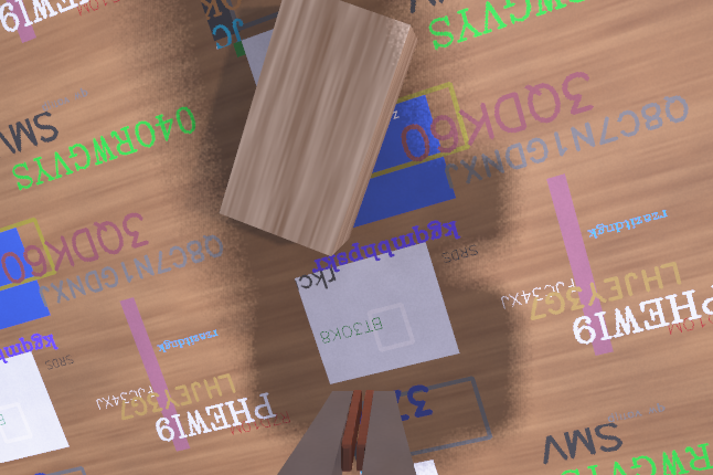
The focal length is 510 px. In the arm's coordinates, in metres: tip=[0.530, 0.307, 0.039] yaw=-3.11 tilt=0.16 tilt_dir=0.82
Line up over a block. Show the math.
Block: pixel (318, 119)
Going straight down, the gripper lands at: (396, 307)
Gap right in the picture: about -0.023 m
Gap up in the picture: about 0.074 m
Picture right, in the arm's axes = (cos(yaw), sin(yaw)) = (cos(-3.11), sin(-3.11)) = (-1.000, -0.032)
Picture up, in the arm's axes = (-sin(yaw), cos(yaw)) = (0.032, -1.000)
Move = gap right * picture right + gap up * picture up = -0.023 * (-1.000, -0.032) + 0.074 * (0.032, -1.000) = (0.025, -0.073) m
New position = tip + move = (0.530, 0.307) + (0.025, -0.073) = (0.555, 0.234) m
Length of the move = sqrt(0.025^2 + (-0.073)^2) = 0.077 m
Lined up already (within 0.02 m)? 0.077 >= 0.02, so no
